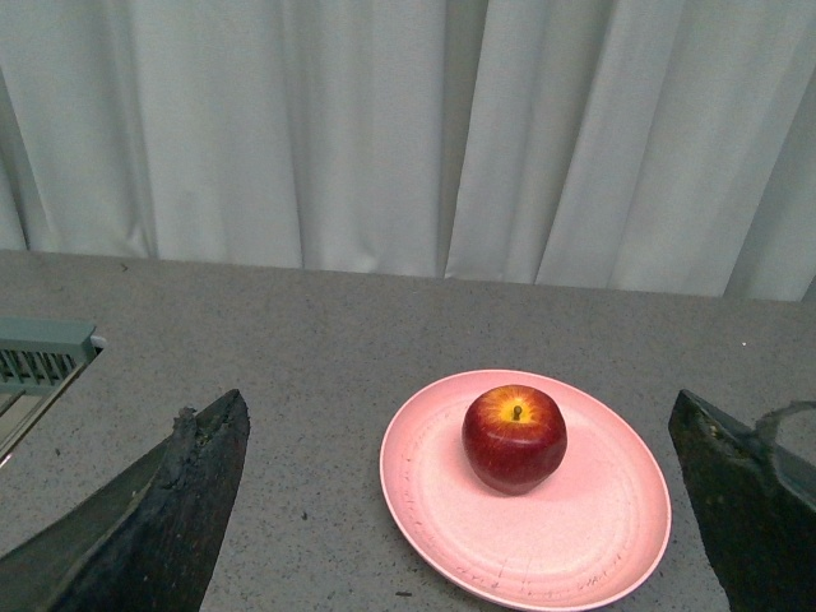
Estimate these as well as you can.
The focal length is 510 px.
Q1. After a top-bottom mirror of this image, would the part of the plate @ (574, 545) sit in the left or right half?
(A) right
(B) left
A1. (A)

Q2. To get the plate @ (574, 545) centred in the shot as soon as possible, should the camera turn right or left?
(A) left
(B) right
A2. (B)

